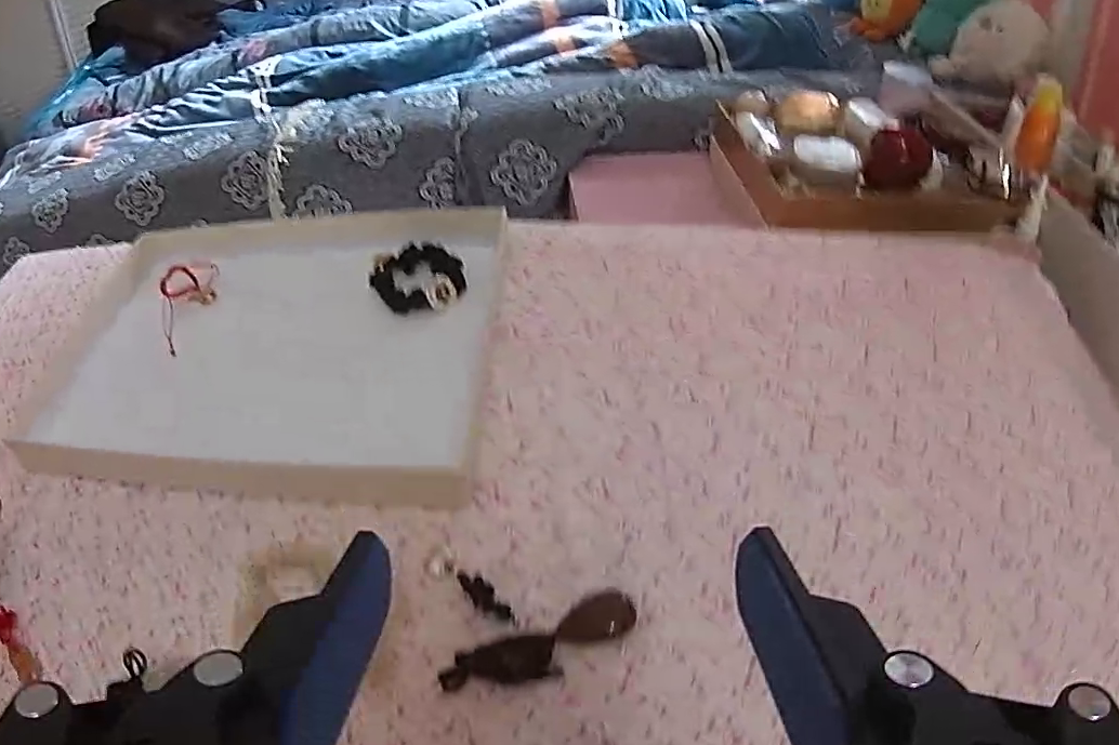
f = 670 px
Prompt: How about the black scrunchie seen at <446, 289>, does it exceed 3 cm across? Return a boolean.
Response: True

Prompt: Estimate the camera's range to the white tray. Measure in centimetres.
Response: 40.3 cm

